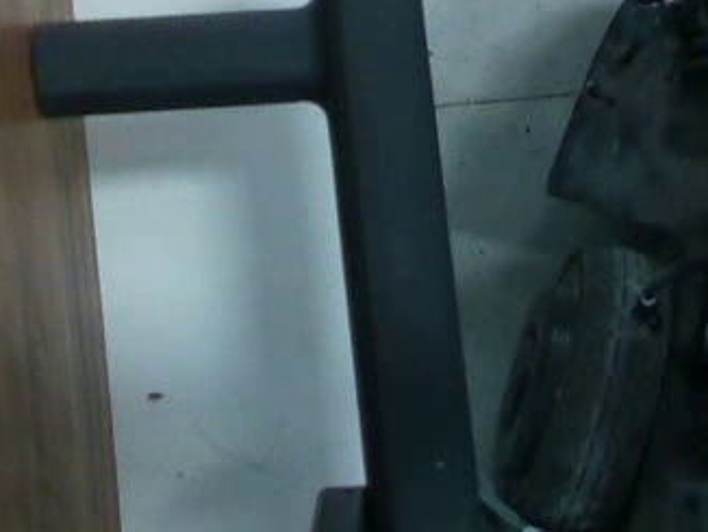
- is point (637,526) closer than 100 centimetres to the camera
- yep
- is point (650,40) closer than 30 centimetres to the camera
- nope
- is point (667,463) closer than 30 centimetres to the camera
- nope
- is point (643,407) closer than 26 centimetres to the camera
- nope
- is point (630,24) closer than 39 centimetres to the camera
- nope
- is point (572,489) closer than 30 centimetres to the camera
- nope
